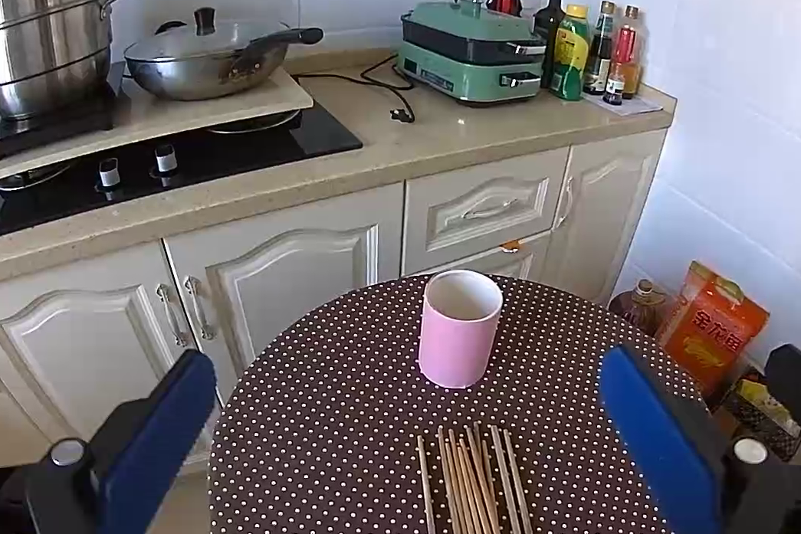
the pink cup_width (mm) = 75
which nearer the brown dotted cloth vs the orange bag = brown dotted cloth
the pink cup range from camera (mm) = 502
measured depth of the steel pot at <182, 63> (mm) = 663
